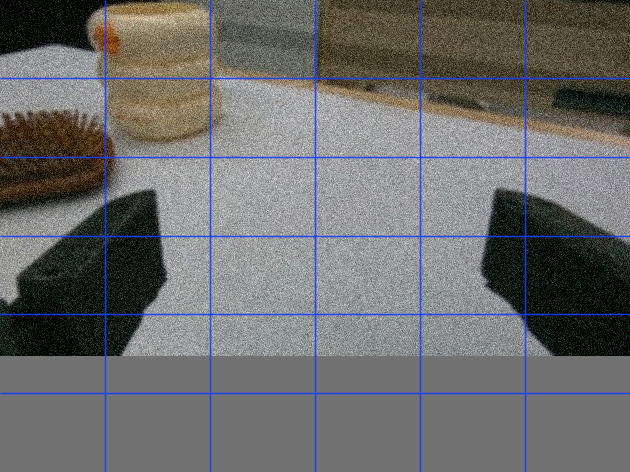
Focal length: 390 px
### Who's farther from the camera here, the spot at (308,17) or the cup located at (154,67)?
I think the spot at (308,17).

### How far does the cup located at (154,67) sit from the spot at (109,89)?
Around 4.7cm, point to point.

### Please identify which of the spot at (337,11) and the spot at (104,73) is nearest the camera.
The spot at (104,73) is the nearer one.

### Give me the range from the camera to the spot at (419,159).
Roughly 31.7cm.

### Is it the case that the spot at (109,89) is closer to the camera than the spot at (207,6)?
Yes.

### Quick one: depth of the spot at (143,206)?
Close to 8.6cm.

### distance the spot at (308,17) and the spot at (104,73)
Roughly 126.9cm in a straight line.

